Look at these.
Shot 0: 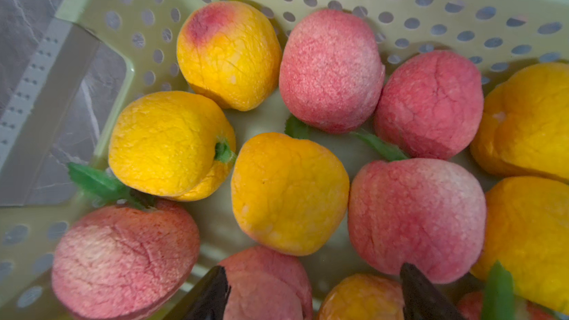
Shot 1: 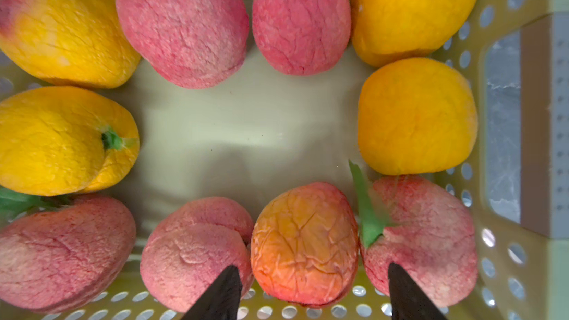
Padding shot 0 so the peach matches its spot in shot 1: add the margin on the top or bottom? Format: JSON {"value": "top"}
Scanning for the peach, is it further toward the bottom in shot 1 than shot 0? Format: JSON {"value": "yes"}
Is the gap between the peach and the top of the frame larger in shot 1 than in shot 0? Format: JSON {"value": "yes"}
